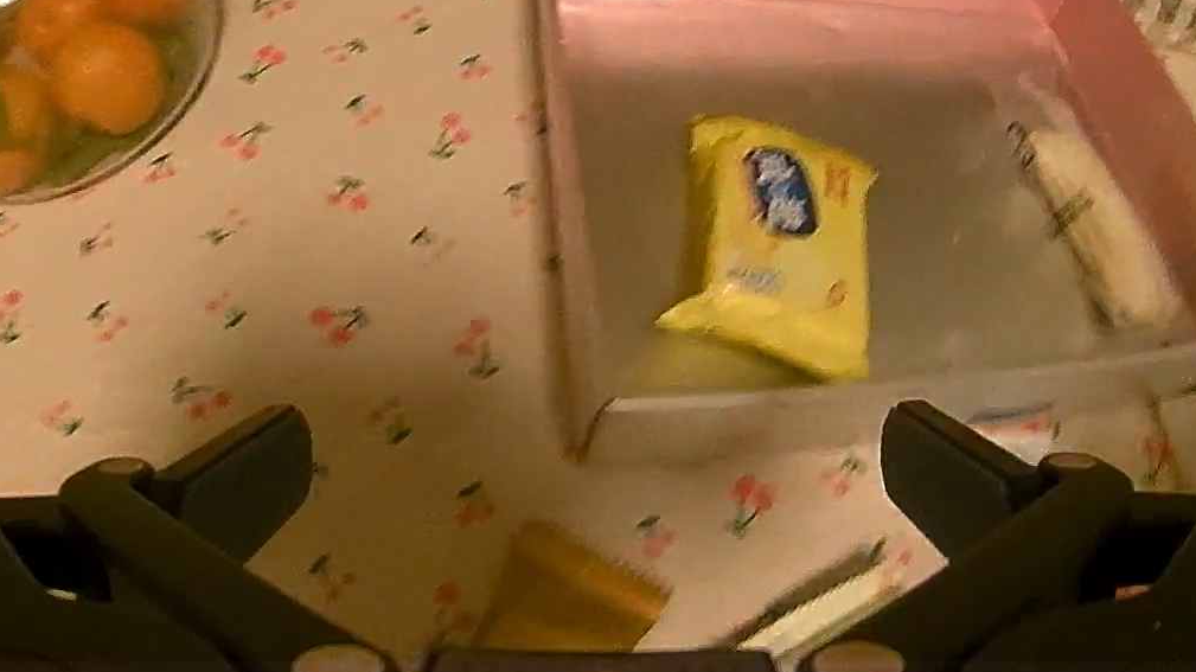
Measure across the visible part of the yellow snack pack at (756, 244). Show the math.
Physical span ≈ 5.4 cm
Opposite edges: (695, 233), (869, 265)
Span in pixels = √((869 - 695)² + (265 - 233)²) = 177 px
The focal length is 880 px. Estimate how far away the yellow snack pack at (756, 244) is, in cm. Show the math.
Distance from the camera = focal length · physical span / span in pixels = 880 · 5.4 / 177 = 26.8 cm
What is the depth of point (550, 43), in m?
0.269
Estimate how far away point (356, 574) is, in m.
0.210
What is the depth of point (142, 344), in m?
0.237
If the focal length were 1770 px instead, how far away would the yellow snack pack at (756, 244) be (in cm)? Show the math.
Distance from the camera = focal length · physical span / span in pixels = 1770 · 5.4 / 177 = 54.0 cm
